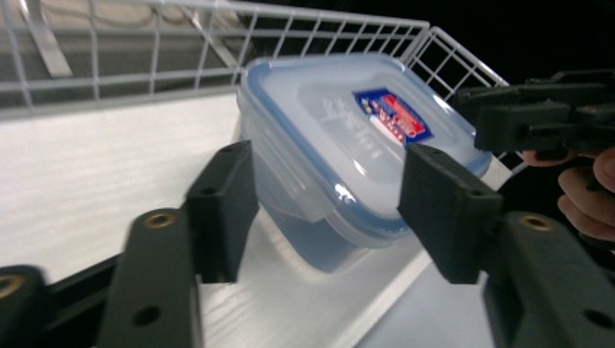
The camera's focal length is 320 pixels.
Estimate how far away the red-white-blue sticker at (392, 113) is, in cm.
16.0
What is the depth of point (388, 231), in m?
0.111
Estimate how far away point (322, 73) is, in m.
0.157
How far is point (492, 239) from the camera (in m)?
0.075
